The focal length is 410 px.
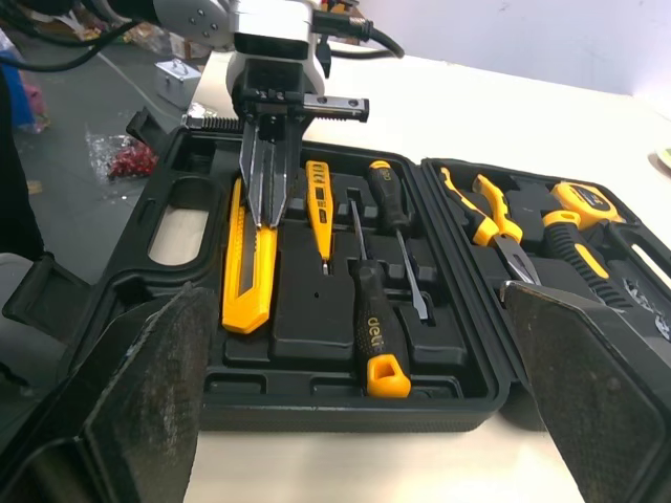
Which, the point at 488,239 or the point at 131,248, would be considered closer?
the point at 131,248

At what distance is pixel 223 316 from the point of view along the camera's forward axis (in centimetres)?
20.3

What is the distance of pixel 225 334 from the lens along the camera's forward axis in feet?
0.663

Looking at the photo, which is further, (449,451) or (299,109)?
(299,109)

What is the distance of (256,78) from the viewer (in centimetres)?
23.7

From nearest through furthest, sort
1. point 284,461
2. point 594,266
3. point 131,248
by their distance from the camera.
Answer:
point 284,461, point 131,248, point 594,266

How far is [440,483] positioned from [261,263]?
5.29 inches

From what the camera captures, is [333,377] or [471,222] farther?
[471,222]

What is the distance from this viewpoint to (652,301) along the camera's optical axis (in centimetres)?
26.5

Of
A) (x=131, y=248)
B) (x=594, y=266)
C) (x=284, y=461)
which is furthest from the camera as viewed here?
(x=594, y=266)

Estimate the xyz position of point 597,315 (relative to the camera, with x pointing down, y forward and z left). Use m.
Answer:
(0.011, 0.070, -0.044)

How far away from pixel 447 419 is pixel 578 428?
0.395 ft

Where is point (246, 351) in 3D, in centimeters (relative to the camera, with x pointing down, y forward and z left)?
(4.6, 19.5, 4.3)

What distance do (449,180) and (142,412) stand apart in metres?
0.301

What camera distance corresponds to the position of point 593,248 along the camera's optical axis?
29.1 cm

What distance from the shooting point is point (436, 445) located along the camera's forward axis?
187 millimetres

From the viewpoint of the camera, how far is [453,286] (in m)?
0.238

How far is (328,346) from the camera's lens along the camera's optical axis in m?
0.202

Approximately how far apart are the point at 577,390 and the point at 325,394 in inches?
5.33

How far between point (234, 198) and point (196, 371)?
197 mm

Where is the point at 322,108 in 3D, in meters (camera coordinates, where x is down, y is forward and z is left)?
(-0.088, 0.250, 0.009)

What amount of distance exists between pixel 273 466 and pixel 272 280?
0.294ft

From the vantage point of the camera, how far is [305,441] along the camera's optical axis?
178 millimetres
